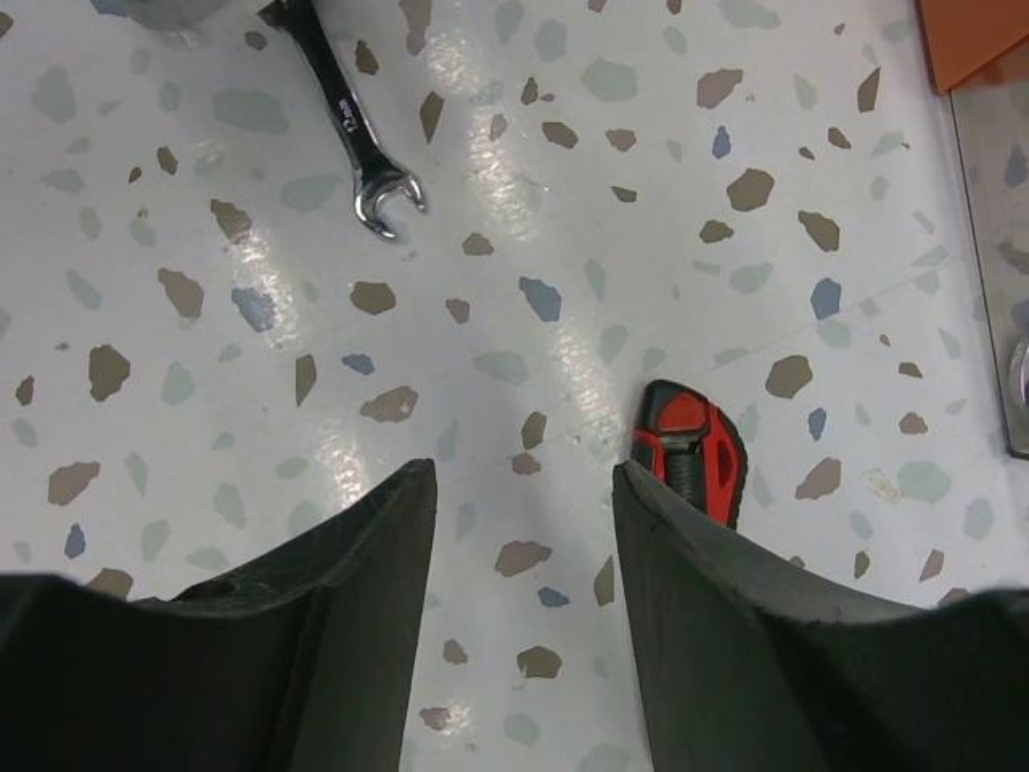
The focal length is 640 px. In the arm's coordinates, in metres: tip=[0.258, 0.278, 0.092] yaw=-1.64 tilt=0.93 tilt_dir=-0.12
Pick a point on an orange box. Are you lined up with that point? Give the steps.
Orange box: at (976, 39)
Where the gripper would land, going straight down: (509, 456)
Gap right in the picture: about 0.158 m
Gap up in the picture: about 0.142 m
Picture right, in the arm's axes = (cos(yaw), sin(yaw)) = (cos(-1.64), sin(-1.64)) = (-0.069, -0.998)
Picture up, in the arm's axes = (-sin(yaw), cos(yaw)) = (0.998, -0.069)
Move = gap right * picture right + gap up * picture up = 0.158 * (-0.069, -0.998) + 0.142 * (0.998, -0.069) = (0.131, -0.167) m
Target = tip + move = (0.258, 0.278) + (0.131, -0.167) = (0.389, 0.111) m
Distance to move = sqrt(0.131^2 + (-0.167)^2) = 0.212 m
Lined up (within 0.02 m)? 0.212 >= 0.02, so no
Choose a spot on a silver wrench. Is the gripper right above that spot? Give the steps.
Silver wrench: at (380, 177)
Where the gripper would land, going straight down: (509, 456)
Gap right in the picture: about -0.047 m
Gap up in the picture: about 0.100 m
Picture right, in the arm's axes = (cos(yaw), sin(yaw)) = (cos(-1.64), sin(-1.64)) = (-0.069, -0.998)
Picture up, in the arm's axes = (-sin(yaw), cos(yaw)) = (0.998, -0.069)
Move = gap right * picture right + gap up * picture up = -0.047 * (-0.069, -0.998) + 0.100 * (0.998, -0.069) = (0.103, 0.040) m
Target = tip + move = (0.258, 0.278) + (0.103, 0.040) = (0.361, 0.318) m
Distance to move = sqrt(0.103^2 + 0.040^2) = 0.110 m
Lined up (within 0.02 m)? 0.110 >= 0.02, so no
